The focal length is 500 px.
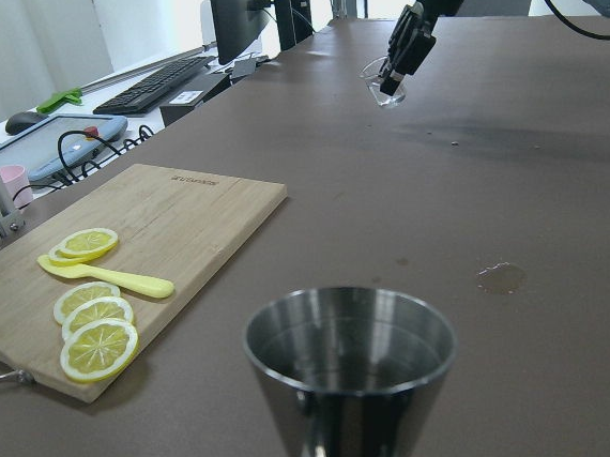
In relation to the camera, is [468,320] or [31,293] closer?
[468,320]

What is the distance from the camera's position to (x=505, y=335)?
15.40 inches

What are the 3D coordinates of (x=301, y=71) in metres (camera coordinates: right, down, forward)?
(-0.008, -0.336, 1.064)

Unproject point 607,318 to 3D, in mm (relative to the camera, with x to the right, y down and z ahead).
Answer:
(241, 72, 396)

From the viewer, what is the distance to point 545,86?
0.849m

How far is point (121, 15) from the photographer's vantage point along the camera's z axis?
92.37 inches

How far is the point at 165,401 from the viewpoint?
368 mm

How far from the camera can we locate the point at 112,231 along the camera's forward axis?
1.752 feet

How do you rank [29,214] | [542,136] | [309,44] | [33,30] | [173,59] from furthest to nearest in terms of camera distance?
[33,30]
[173,59]
[309,44]
[542,136]
[29,214]

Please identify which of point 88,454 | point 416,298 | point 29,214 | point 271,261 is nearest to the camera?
point 88,454

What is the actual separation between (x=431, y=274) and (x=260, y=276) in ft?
0.532

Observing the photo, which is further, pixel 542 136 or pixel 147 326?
pixel 542 136

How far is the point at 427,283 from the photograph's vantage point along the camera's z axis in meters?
0.452

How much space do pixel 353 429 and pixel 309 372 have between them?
0.036 meters

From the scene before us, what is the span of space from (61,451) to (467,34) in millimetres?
1180

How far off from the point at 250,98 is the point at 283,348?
859 mm

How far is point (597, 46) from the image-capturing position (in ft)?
3.304

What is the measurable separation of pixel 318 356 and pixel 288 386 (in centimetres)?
3.7

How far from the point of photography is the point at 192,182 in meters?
0.629

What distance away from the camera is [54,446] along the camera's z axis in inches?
13.56

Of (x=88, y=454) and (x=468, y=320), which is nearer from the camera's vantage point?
(x=88, y=454)

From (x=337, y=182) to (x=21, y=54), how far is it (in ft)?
7.794

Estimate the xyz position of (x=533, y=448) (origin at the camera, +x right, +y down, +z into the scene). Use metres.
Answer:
(0.143, 0.138, 0.310)
